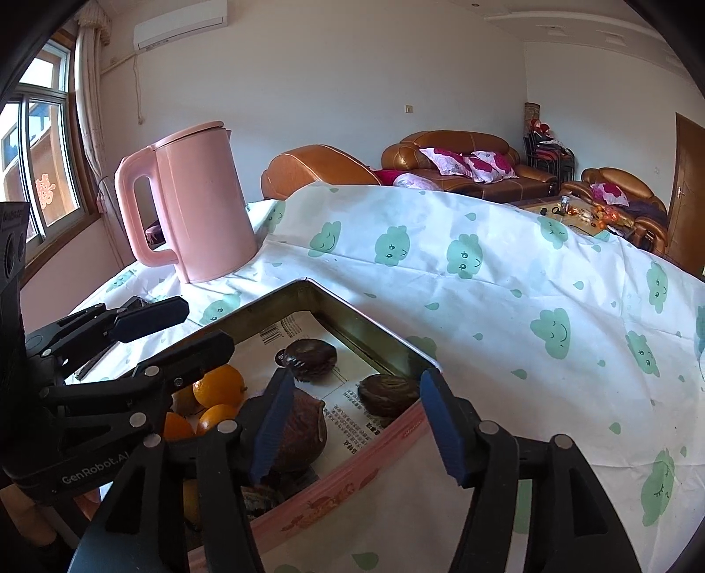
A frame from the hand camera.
Input: Let me know the depth of the point at (197,256).
Output: approximately 324 mm
Input: What's the range from the camera to the point at (455,513)?
Output: approximately 108 mm
Input: Range to the point at (448,108)?
Output: approximately 2395 mm
Input: Give me the depth of the point at (402,343).
Output: approximately 157 mm
